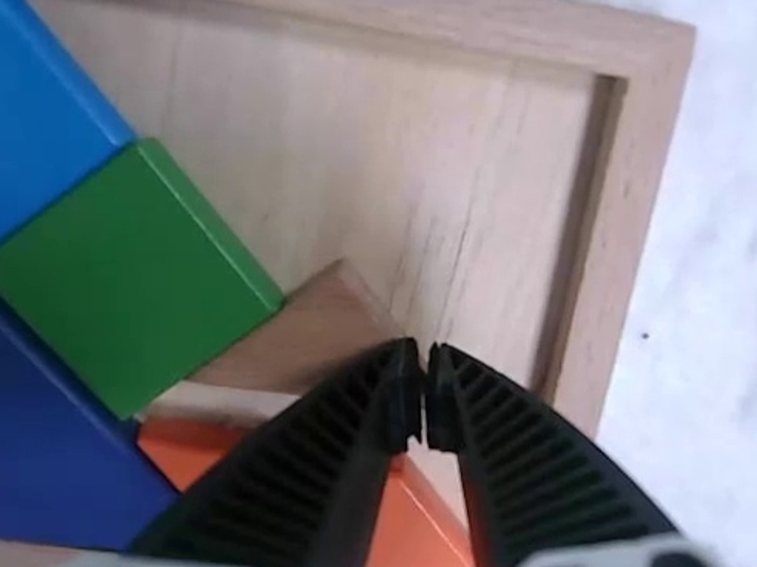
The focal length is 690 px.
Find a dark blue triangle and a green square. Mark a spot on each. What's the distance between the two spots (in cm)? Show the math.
Dark blue triangle: at (59, 475), depth ≈ 12.2 cm
Green square: at (127, 275), depth ≈ 11.2 cm
Difference in the image plane ≈ 3.9 cm
Depth difference = 12.2 - 11.2 = 1.0 cm
Total distance = sqrt(difference in the image plane^2 + depth difference^2) = sqrt(3.9^2 + 1.0^2) = 4.0 cm
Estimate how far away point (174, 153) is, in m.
0.116
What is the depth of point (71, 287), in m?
0.112
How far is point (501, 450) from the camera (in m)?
0.097
